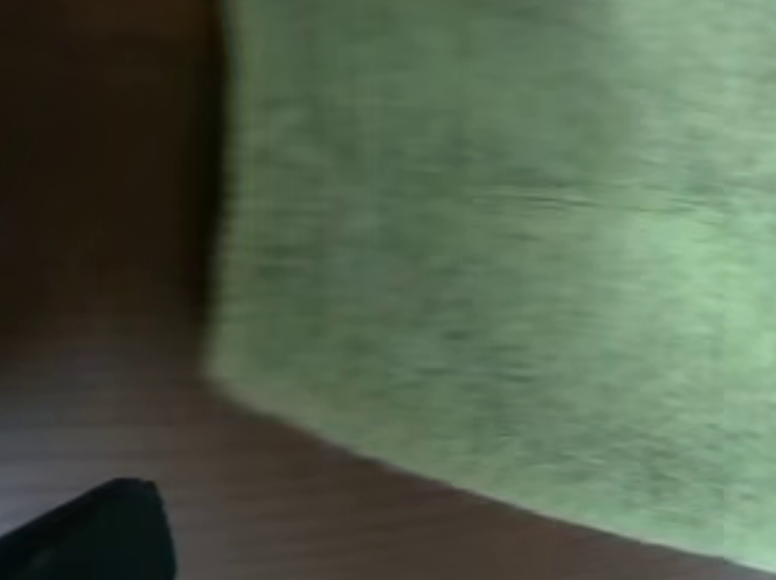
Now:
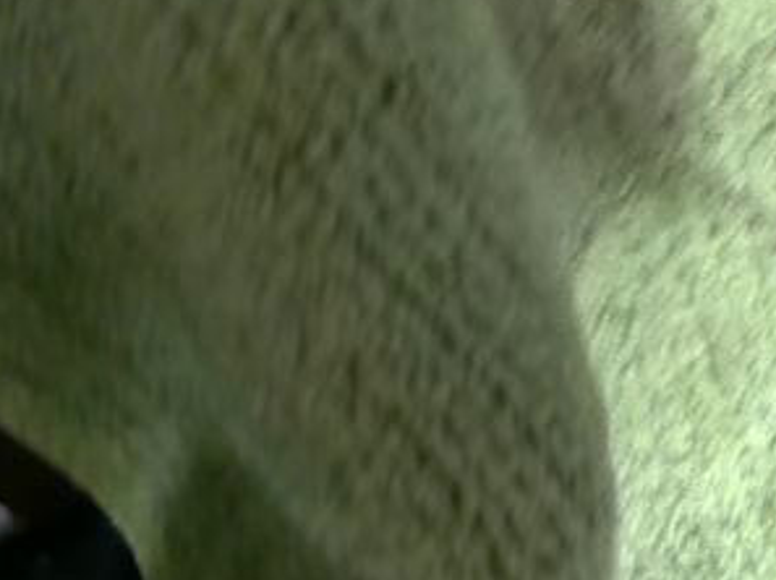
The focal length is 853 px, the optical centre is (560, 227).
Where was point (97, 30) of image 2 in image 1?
[556, 122]
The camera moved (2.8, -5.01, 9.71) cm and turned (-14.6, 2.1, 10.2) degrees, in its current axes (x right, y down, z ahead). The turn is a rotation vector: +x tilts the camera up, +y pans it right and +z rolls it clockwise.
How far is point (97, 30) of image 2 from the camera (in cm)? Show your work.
Same point in image 1: (556, 122)
Lens distortion: small
With the camera's turn undone = (556, 122) rotated by (14.6, -2.1, -10.2) degrees = (483, -105)
Disparity in x = 483 - 97 = 386 px
Pixels from centre = 483 - 560 = -77 px
Depth = (focal length × move right - pixels from centre × move ahead) / disparity = (853 × 2.8 - (-77) × 9.71) / 386 = (2388.4 - (-747.67)) / 386 = 3136.07 / 386 = 8.1 cm
